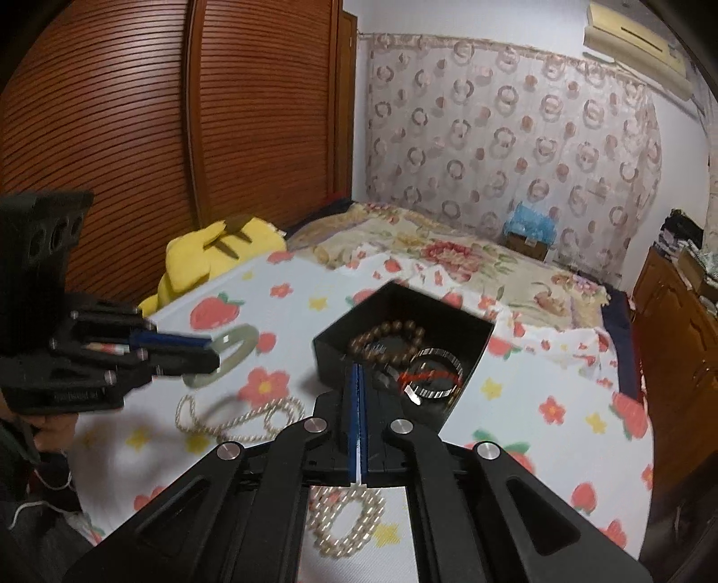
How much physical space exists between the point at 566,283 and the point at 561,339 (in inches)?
19.21

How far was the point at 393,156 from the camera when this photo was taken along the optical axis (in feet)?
6.543

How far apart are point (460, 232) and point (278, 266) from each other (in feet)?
3.664

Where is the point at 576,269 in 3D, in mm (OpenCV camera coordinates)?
(1580, -238, 1528)

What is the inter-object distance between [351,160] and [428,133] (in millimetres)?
696

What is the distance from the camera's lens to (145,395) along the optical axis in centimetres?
22.9

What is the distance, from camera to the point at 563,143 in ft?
4.006

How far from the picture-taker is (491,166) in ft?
5.317

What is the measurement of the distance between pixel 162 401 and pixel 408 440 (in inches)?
11.00

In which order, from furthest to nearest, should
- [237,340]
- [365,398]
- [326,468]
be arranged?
[237,340] > [365,398] > [326,468]

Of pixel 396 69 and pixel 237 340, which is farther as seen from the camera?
pixel 396 69

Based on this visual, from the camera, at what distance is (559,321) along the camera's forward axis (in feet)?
2.570

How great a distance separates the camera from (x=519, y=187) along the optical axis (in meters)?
1.585

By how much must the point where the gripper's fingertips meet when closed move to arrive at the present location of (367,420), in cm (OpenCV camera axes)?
(0.2, 0.2, -4.5)

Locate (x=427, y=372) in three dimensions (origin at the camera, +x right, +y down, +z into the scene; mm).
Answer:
(70, 70, 265)

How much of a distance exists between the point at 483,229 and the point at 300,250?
1.528 meters

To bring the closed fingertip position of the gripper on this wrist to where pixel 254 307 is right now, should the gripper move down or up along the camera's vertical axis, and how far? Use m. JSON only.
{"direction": "up", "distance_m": 0.030}

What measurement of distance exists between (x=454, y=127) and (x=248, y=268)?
1.889 metres

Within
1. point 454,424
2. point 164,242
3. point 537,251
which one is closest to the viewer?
point 454,424

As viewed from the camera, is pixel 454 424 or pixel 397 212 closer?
pixel 454 424

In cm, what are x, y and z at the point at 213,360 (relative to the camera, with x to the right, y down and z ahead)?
(-8.8, 3.6, 15.0)

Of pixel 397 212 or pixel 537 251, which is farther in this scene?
pixel 537 251

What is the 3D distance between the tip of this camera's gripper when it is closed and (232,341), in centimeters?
9.4

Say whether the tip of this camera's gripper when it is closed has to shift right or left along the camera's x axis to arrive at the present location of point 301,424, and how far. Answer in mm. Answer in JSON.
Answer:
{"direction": "left", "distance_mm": 19}

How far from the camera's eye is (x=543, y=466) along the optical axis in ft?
0.575

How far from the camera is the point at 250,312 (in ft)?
1.160

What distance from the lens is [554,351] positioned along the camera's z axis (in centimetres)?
62.2
